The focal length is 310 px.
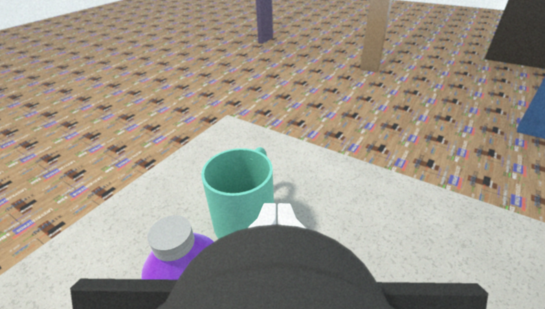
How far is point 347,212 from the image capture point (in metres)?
0.401

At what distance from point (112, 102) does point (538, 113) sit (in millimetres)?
2467

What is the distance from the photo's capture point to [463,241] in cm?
36.1

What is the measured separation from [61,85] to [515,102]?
309.8 cm

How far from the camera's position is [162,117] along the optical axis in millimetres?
1894

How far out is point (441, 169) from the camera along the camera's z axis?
4.746ft

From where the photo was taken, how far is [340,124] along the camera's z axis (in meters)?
1.775

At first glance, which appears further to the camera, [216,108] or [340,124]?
[216,108]

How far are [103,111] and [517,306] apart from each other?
218.1cm

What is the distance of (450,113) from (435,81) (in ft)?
1.415

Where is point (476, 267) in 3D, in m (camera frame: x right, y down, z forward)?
(0.221, 0.123, 0.335)

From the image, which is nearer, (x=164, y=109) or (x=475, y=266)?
(x=475, y=266)

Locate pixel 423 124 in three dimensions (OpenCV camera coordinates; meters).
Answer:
(0.854, -0.172, 1.748)

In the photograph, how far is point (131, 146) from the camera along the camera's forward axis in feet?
5.480

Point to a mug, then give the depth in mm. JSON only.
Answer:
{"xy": [237, 179], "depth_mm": 395}

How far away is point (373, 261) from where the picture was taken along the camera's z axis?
1.131 feet

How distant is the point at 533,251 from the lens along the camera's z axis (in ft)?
1.144

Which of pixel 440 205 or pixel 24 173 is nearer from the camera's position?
pixel 440 205
